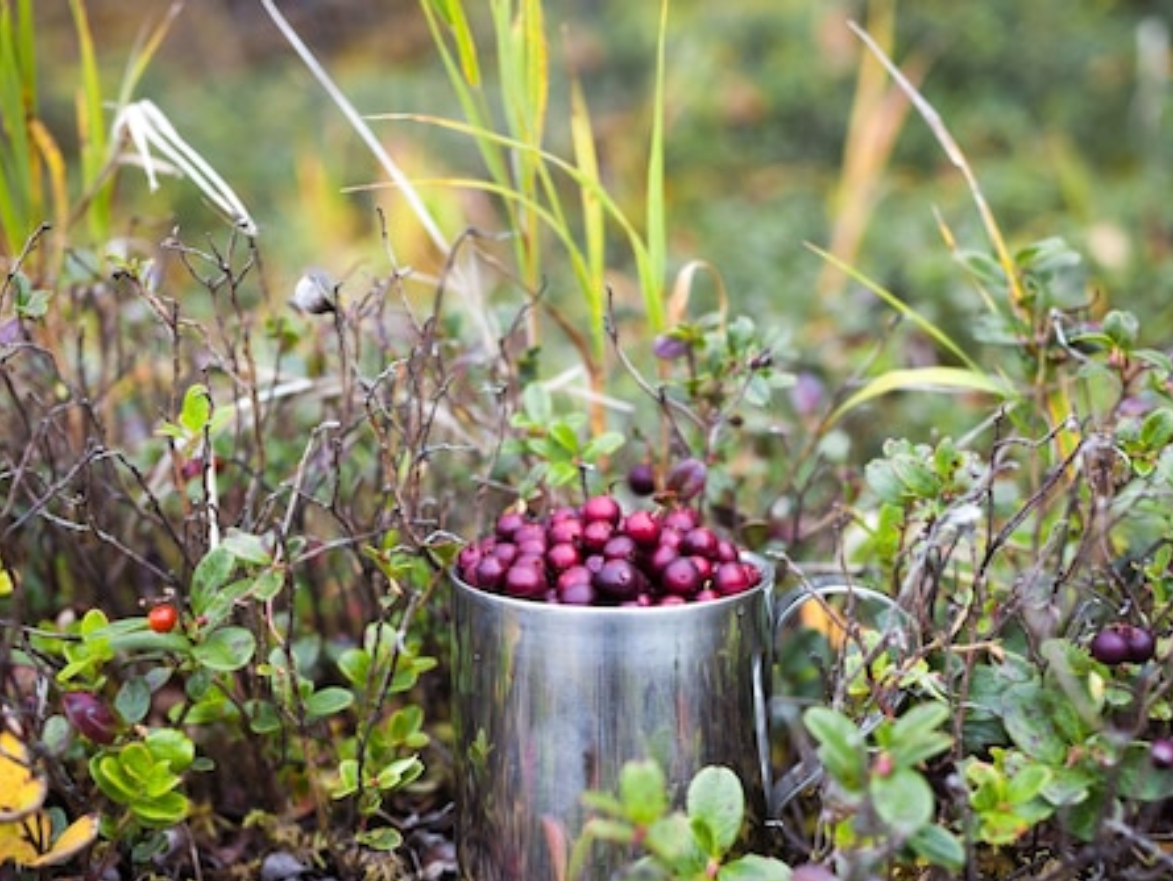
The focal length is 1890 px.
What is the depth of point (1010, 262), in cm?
57.0
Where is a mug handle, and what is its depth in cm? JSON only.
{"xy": [763, 710], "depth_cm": 49.2}
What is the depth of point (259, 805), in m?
0.554
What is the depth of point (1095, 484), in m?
0.478
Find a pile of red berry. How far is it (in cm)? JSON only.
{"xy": [607, 557], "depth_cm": 47.2}
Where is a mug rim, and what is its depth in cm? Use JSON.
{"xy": [623, 607], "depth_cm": 45.6}
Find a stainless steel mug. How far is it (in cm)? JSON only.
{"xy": [589, 731], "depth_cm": 46.3}
